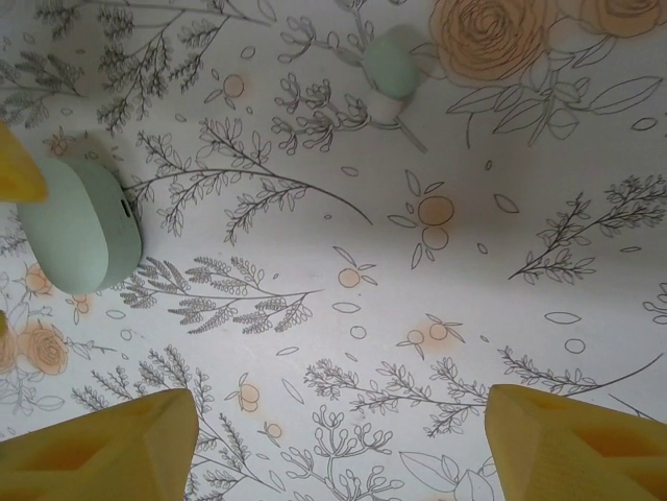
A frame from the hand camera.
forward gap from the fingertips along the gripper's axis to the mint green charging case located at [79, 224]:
8.5cm.
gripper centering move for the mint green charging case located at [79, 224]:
10.6cm to the left; 1.1cm up.
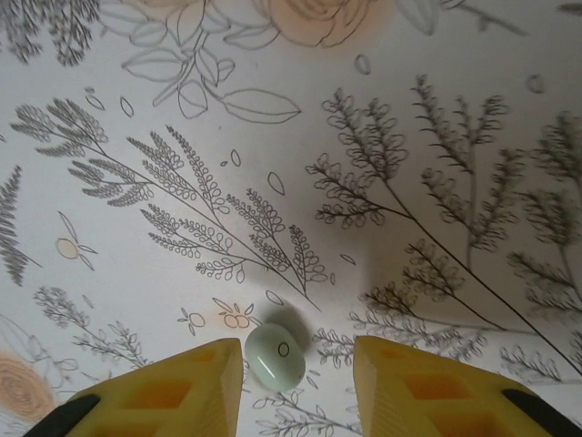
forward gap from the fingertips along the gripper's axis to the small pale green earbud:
0.7cm.
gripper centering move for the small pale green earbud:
0.6cm to the left; 1.0cm down.
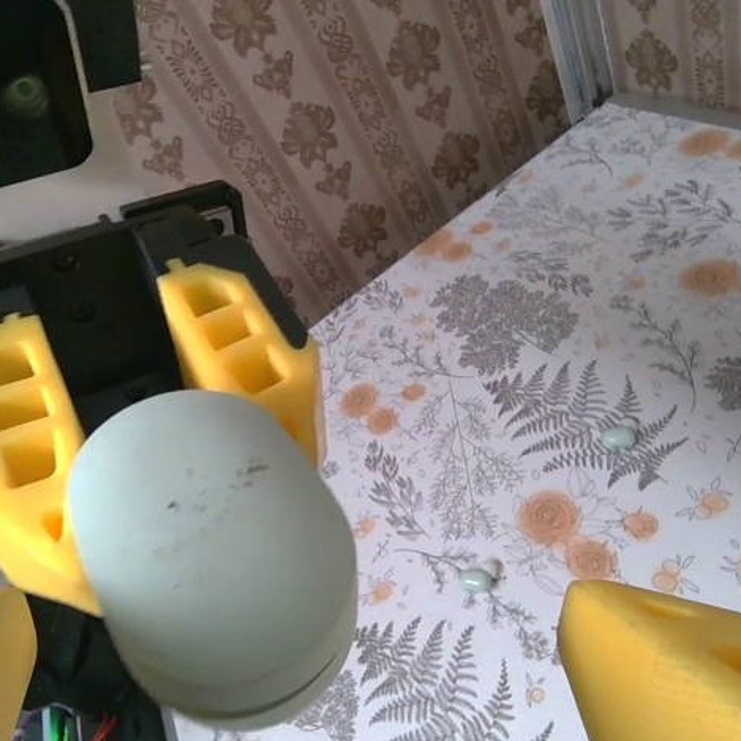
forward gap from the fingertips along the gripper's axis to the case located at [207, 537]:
0.5cm.
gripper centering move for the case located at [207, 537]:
1.3cm to the left; 1.0cm up.
